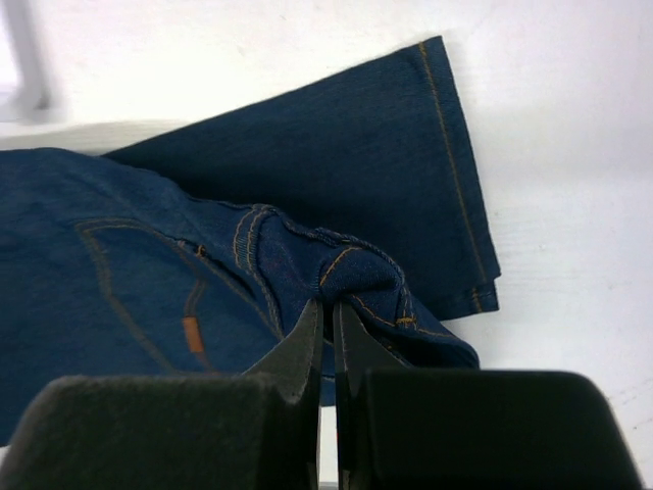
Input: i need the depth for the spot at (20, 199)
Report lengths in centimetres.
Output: 29.0
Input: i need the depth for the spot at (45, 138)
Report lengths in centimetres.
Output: 29.5
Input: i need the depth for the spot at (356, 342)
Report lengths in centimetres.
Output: 9.9
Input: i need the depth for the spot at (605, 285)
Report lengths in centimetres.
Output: 28.2
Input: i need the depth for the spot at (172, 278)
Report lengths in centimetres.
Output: 30.5
